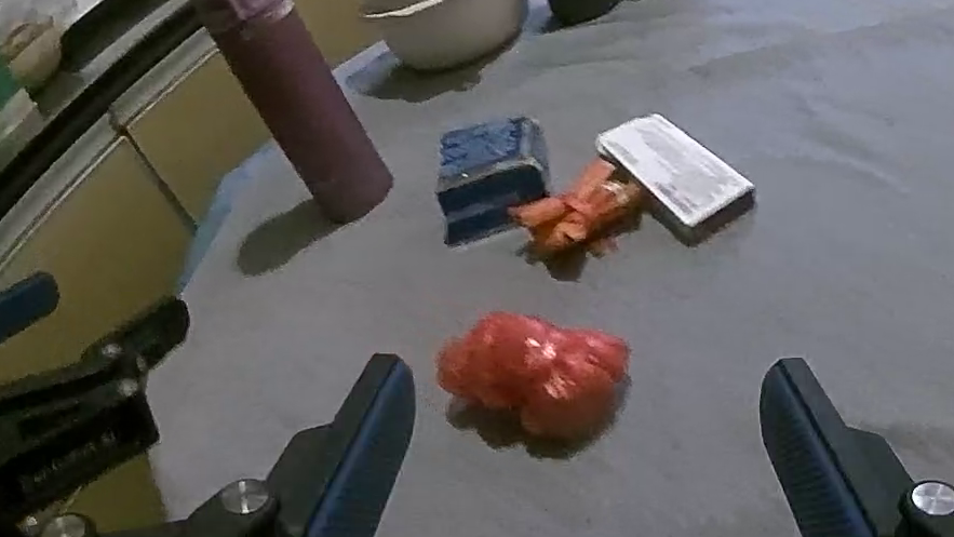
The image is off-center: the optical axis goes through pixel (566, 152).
Prompt: In the camera's frame, with x forward, y right, z down, what is the (x, y, z) position of the maroon flask in inches?
Response: (15.1, -8.6, -4.8)

